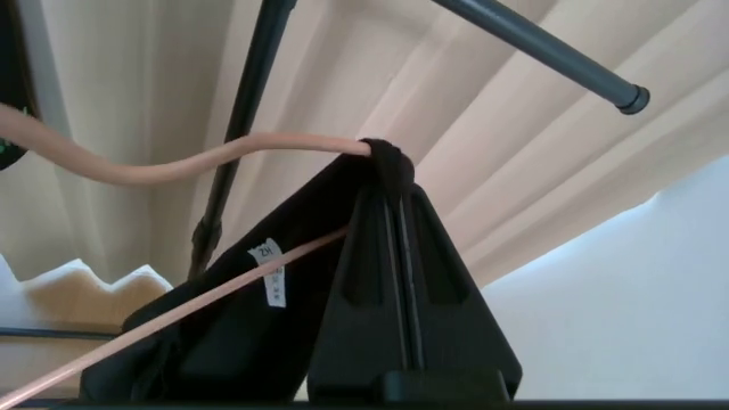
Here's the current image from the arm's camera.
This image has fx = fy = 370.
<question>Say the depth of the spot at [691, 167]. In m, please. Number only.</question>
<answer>0.731</answer>
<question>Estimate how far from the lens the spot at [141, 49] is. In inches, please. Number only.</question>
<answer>23.2</answer>
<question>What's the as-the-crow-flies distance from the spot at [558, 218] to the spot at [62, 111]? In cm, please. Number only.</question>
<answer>104.0</answer>
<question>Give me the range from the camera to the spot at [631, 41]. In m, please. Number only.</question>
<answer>0.539</answer>
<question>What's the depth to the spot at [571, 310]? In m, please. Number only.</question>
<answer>0.977</answer>
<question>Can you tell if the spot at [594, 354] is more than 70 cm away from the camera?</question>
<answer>Yes</answer>
